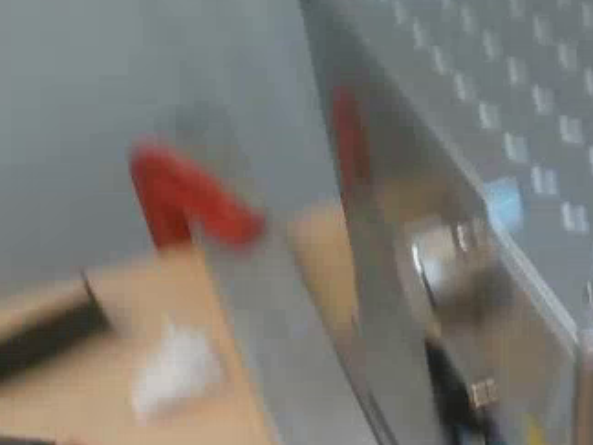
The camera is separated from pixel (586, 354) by 29.6 cm.
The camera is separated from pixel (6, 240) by 91.0 cm.
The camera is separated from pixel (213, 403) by 71.6 cm.
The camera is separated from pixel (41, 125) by 87.2 cm.
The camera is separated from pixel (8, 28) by 82.7 cm.
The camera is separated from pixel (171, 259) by 83.5 cm.
